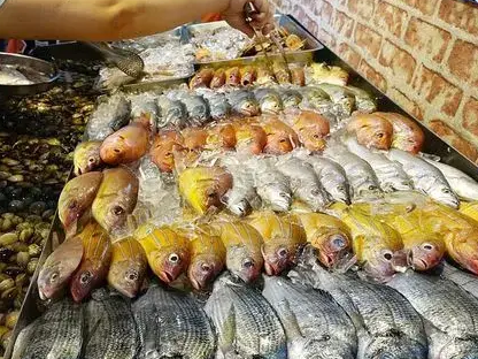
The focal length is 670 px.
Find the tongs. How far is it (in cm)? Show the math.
Position in the image: (264, 40)
Opposite edges: (246, 4), (291, 81)
Span in pixels = √((291 − 246)² + (81 − 4)²) = 89 px
True span ≈ 21.5 cm
Distance from the camera = focal length × true span ÷ span in pixels = 670 × 21.5 ÷ 89 = 161.9 cm
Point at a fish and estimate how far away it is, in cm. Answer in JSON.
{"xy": [376, 325], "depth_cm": 87.6}
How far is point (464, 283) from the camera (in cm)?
93.0
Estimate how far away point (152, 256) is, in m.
0.960
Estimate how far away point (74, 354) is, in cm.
84.6
